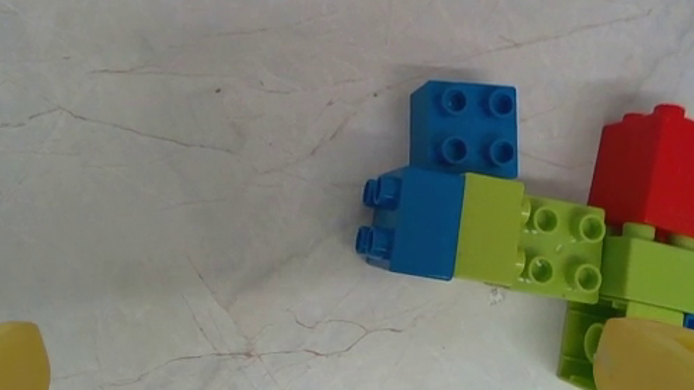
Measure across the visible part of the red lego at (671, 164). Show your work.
True size ≈ 4.3 cm
Endpoints: (657, 232), (683, 108)
Size in pixels = √((683 - 657)² + (232 - 108)²) = 127 px
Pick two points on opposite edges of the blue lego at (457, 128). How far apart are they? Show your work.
True size ≈ 3.5 cm
Endpoints: (411, 125), (516, 132)
Size in pixels = √((516 - 411)² + (132 - 125)²) = 105 px
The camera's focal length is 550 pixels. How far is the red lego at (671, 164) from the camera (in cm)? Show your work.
Distance = focal length × true size / size in pixels = 550 × 4.3 / 127 = 18.6 cm
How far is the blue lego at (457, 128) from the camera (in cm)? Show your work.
Distance = focal length × true size / size in pixels = 550 × 3.5 / 105 = 18.3 cm
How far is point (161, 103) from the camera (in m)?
0.19
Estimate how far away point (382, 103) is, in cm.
19.9
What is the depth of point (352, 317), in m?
0.19
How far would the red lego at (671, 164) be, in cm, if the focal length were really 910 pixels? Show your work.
Distance = focal length × true size / size in pixels = 910 × 4.3 / 127 = 30.8 cm
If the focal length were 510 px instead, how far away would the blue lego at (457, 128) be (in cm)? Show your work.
Distance = focal length × true size / size in pixels = 510 × 3.5 / 105 = 17.0 cm
